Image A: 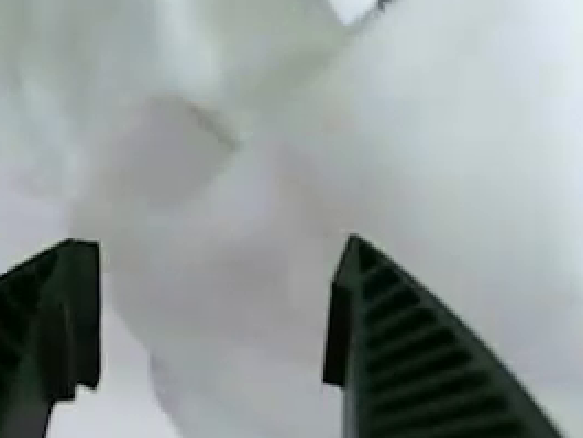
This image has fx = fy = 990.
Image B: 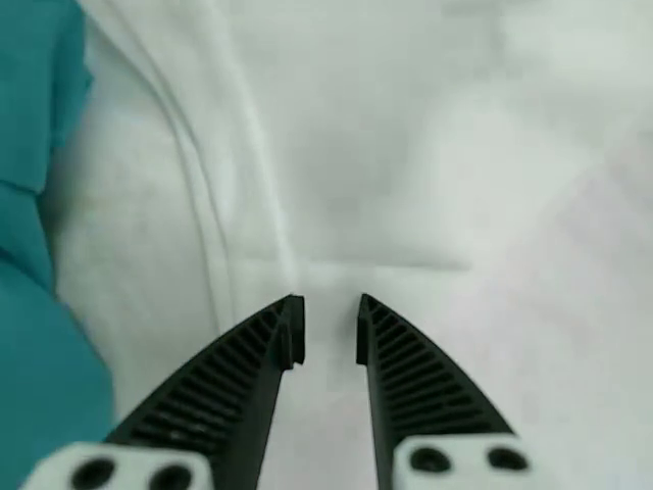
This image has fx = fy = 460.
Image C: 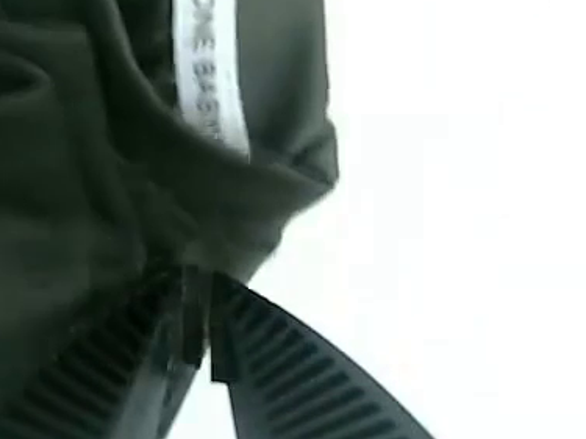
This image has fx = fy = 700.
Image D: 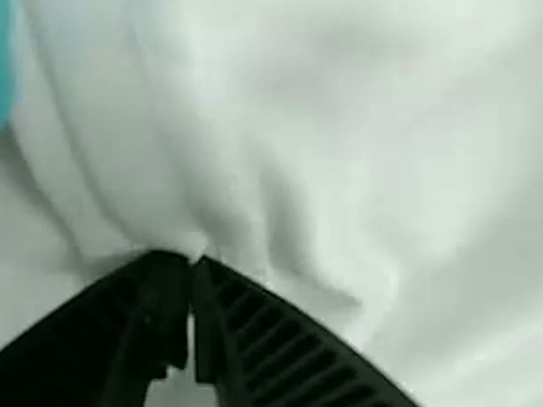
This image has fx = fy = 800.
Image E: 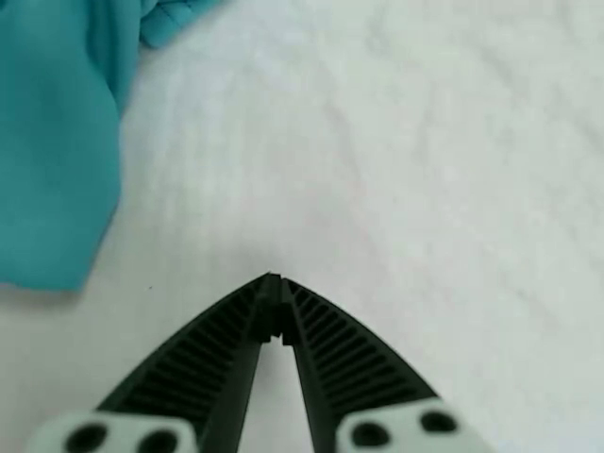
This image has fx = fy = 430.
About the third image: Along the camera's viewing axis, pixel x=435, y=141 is fourteen centimetres out.
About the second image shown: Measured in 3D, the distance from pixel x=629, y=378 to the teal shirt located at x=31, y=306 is seventeen centimetres.
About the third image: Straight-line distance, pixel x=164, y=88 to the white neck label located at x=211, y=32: one centimetre.
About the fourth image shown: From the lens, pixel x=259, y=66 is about eleven centimetres away.
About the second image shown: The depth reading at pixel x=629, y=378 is thirteen centimetres.
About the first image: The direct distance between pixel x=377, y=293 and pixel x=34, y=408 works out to four centimetres.
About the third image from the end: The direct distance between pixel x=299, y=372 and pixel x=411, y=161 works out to six centimetres.
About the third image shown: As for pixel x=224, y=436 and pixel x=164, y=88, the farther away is pixel x=224, y=436.
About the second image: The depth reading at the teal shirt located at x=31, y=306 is twelve centimetres.
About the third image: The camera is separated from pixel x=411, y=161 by fourteen centimetres.
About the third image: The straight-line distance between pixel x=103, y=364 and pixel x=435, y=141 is eight centimetres.
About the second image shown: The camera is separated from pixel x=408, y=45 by twelve centimetres.
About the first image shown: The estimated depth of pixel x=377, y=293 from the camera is twelve centimetres.
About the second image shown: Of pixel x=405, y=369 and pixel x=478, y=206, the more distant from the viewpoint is pixel x=478, y=206.
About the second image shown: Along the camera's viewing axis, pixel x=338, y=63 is twelve centimetres out.
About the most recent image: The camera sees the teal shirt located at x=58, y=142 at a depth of twelve centimetres.
